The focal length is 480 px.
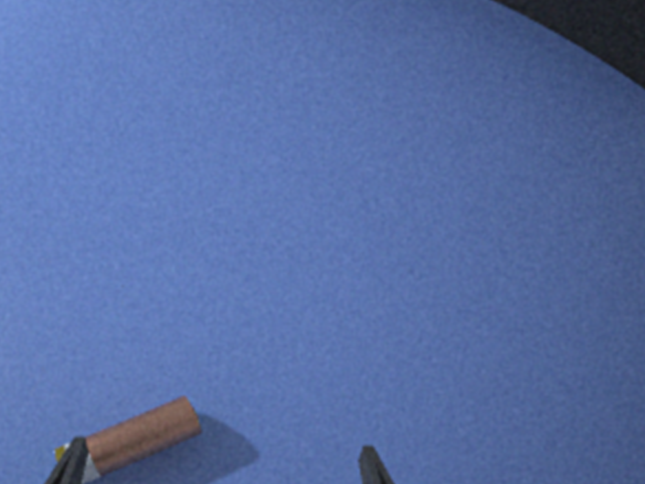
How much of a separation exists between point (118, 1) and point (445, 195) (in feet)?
1.466

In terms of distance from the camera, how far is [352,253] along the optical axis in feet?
1.028

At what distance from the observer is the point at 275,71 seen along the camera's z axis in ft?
1.432

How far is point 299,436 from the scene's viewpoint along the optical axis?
9.08 inches

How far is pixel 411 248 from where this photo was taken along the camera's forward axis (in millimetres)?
327

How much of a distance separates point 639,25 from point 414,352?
2.369 feet

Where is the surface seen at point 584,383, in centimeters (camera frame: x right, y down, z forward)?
(18.4, 8.9, 28.9)

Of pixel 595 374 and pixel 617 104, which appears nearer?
pixel 595 374

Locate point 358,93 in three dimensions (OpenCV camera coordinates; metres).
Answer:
(0.037, -0.138, 0.437)

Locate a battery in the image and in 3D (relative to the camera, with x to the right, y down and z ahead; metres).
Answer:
(138, 438), at (-0.082, 0.089, 0.192)

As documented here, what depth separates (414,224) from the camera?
342 millimetres

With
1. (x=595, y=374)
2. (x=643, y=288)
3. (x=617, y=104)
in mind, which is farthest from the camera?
(x=617, y=104)

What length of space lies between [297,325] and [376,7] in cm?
48.9

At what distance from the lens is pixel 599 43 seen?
26.80 inches

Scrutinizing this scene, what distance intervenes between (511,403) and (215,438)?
17.7 cm

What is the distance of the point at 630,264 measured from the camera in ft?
1.239

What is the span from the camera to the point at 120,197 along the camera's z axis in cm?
30.5
